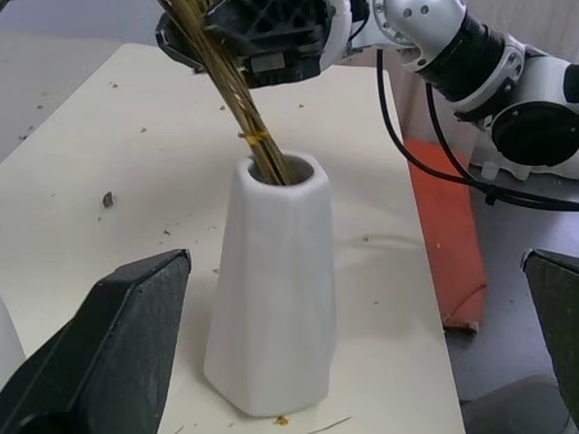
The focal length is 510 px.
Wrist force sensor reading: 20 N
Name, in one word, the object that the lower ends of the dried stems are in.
Vase
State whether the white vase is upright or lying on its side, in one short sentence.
The white vase is standing upright.
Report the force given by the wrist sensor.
20 N
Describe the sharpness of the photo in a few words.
Slightly soft and grainy
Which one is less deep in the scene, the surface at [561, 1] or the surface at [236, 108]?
the surface at [236, 108]
